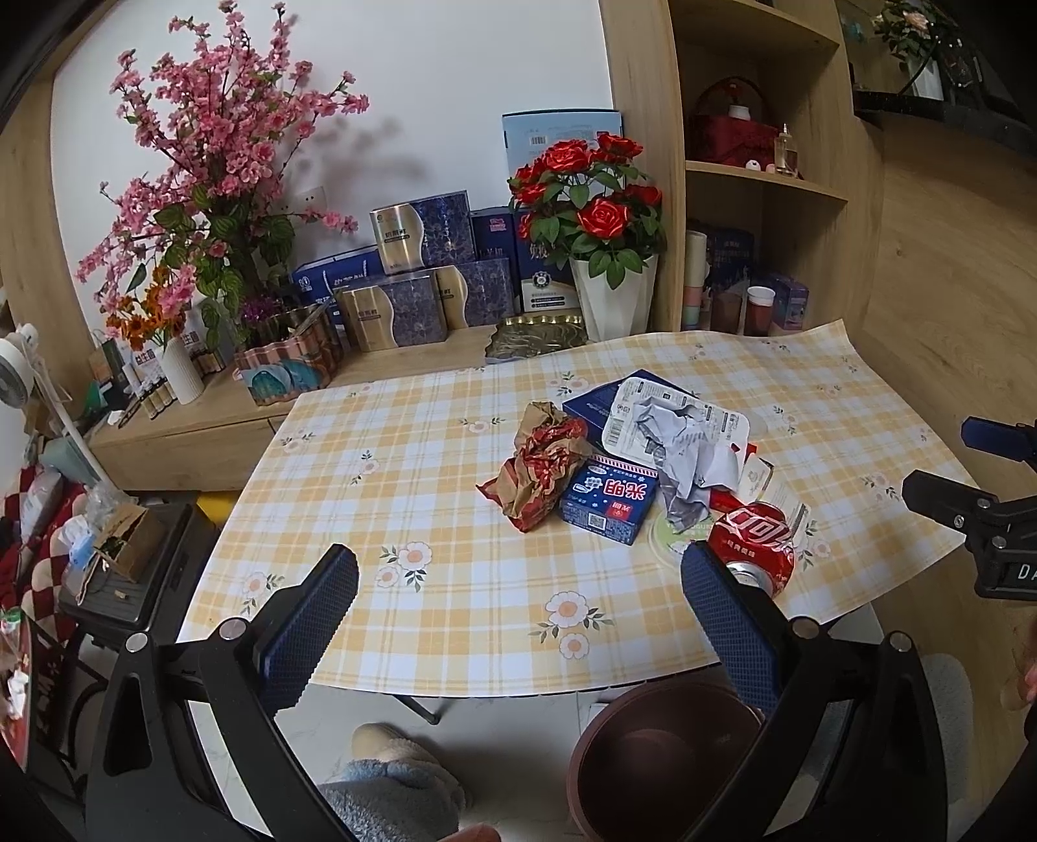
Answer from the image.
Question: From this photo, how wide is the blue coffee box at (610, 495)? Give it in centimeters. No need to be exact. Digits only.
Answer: 9

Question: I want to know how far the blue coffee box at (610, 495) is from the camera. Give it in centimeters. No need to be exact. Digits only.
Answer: 40

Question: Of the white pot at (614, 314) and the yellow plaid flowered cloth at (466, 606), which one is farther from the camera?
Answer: white pot

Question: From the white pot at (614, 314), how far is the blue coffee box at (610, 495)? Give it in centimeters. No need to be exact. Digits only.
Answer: 44

